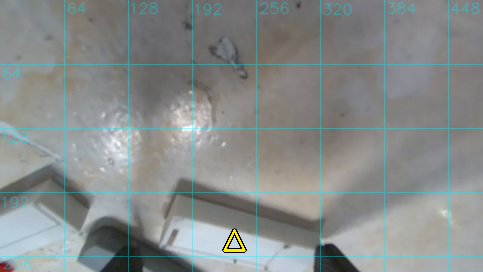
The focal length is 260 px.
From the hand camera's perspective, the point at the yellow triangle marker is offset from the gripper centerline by 1.0 centimetres up.
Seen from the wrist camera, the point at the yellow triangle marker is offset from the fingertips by 0.6 centimetres right.
